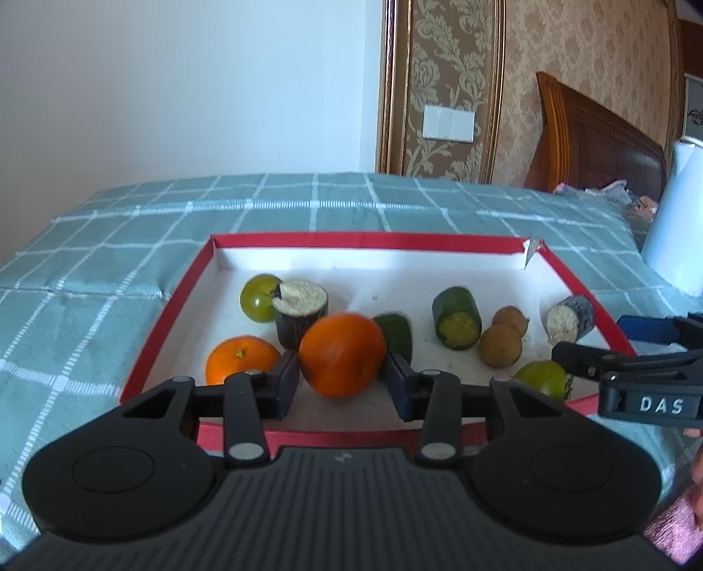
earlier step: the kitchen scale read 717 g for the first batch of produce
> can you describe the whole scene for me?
a table with a checked cloth holds a shallow box with assorted produce in it, and a black gripper reaches in from the near side. a second gripper arm comes in from the right, near a pale jug. behind the table there's a plain wall, a patterned wall panel and a dark wooden headboard or chair back.
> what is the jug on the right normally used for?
holding and pouring liquids
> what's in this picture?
a black gripper is over a table, with an orange between its fingers and a shallow box of fruit and vegetable pieces behind it.
> What's the z-distance of the point at (256, 122) from the camera?
It's roughly 706 mm from the lens.
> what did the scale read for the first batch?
it read 717 g.
> The red-rimmed white tray at (184, 299) further away than the point at (344, 353)? Reply YES or NO.
YES.
> For this image, is the camera closer to the point at (341, 319) or not, when compared with the green tomato at (258, 298)? Reply YES or NO.
YES.
> Which one is more distant from the lens: the point at (273, 100) or the point at (200, 244)?
The point at (273, 100), by depth.
